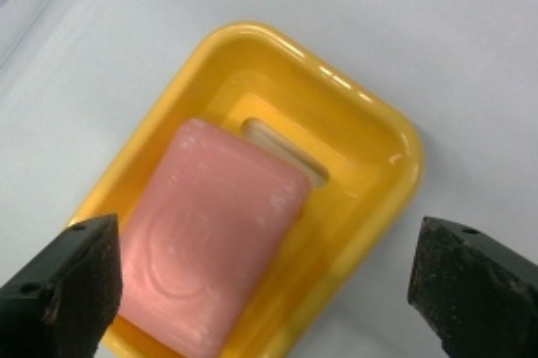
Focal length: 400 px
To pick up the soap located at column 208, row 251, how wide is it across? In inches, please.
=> 2.0in
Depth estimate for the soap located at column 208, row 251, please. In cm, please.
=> 13.7cm
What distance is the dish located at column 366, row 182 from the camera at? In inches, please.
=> 6.1in
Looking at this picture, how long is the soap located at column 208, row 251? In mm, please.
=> 94mm
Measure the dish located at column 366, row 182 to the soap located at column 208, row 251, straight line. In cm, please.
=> 6.8cm
